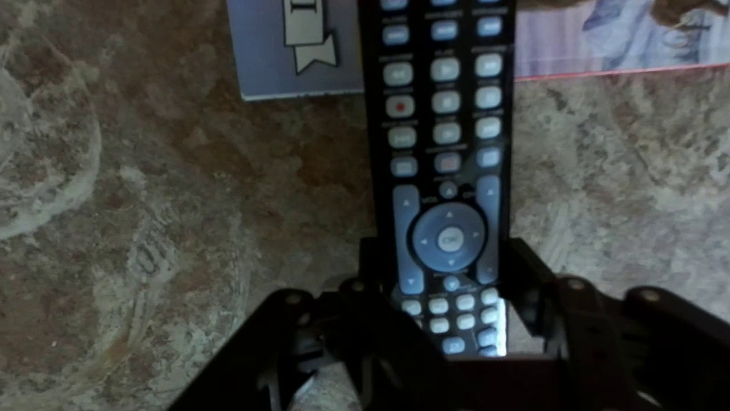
Depth of pixel <64, 235> minus depth of the remote control located at <442, 178>? Tell me briefly.
By about 39 mm.
Give me the depth of pixel <627, 110>. Tell me briefly.
Roughly 164 mm from the viewpoint.
How far is the remote control located at <442, 178> away from the OK button located at <450, 240>? Tell me briefly.
The distance is about 22 mm.
Distance of the OK button located at <450, 240> from the lens? Tell me briefly.
145 mm from the camera.
